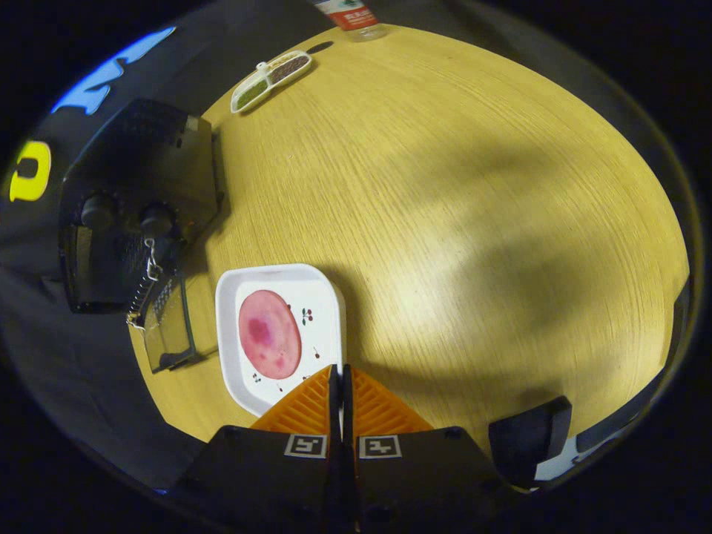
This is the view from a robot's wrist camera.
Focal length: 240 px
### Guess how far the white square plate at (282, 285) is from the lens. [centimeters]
It's roughly 18.1 centimeters from the lens.

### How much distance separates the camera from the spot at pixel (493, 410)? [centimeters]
Estimated at 10.7 centimeters.

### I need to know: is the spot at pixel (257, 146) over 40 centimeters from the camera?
No

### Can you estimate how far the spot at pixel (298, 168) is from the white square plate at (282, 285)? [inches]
Just about 4.9 inches.

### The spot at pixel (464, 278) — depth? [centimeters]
That's 13.3 centimeters.

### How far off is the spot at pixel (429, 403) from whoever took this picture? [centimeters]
12.8 centimeters, roughly.

